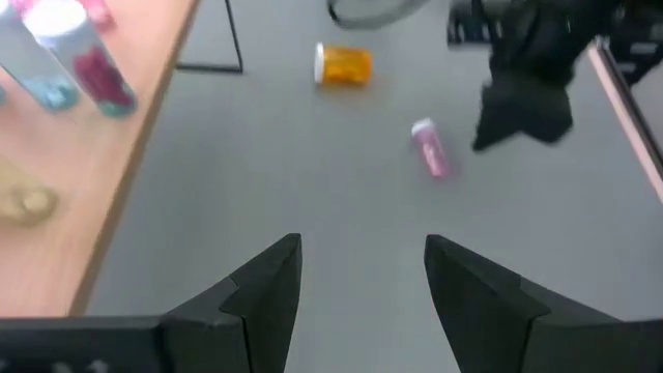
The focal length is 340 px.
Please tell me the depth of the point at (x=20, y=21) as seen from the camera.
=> It's roughly 17.5cm from the lens.
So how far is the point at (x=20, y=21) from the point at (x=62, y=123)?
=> Approximately 5.7cm.
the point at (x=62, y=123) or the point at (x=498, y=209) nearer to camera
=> The point at (x=62, y=123) is the nearer one.
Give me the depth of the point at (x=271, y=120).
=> It's 40.2cm away.
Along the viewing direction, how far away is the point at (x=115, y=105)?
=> 20.5cm, roughly.
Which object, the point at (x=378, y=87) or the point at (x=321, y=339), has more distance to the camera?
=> The point at (x=378, y=87) is further.
